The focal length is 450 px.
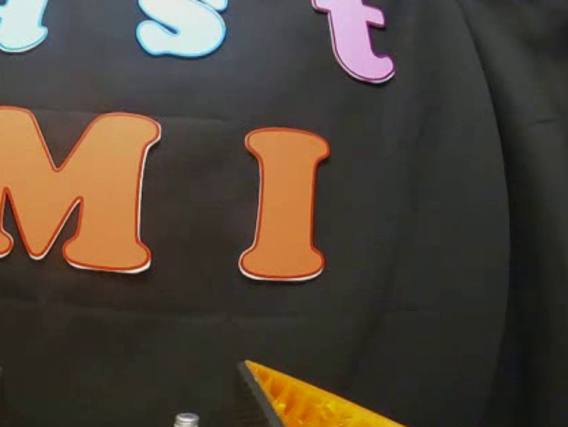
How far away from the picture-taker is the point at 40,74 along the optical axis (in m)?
0.765

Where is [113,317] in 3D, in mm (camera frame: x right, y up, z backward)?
(-283, -211, -716)

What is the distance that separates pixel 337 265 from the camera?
856 millimetres

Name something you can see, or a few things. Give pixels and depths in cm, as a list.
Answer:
- black cloth wall (113, 334): 71.0 cm

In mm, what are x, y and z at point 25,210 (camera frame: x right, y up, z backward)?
(-456, 1, -700)

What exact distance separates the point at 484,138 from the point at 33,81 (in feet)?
3.354

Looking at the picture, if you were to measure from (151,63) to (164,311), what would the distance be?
21.90 inches

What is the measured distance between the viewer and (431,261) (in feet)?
2.994

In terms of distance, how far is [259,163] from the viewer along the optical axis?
84.4 cm

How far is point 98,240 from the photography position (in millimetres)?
727

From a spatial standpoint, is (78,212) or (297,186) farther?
(297,186)

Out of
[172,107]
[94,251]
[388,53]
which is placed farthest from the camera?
[388,53]

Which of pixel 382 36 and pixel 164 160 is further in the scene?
pixel 382 36

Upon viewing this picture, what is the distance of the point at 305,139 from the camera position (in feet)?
2.889

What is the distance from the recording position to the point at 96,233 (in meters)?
0.728

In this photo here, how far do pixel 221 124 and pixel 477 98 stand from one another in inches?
25.52

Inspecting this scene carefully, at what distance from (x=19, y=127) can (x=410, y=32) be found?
961mm

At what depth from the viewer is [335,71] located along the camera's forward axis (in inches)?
37.22
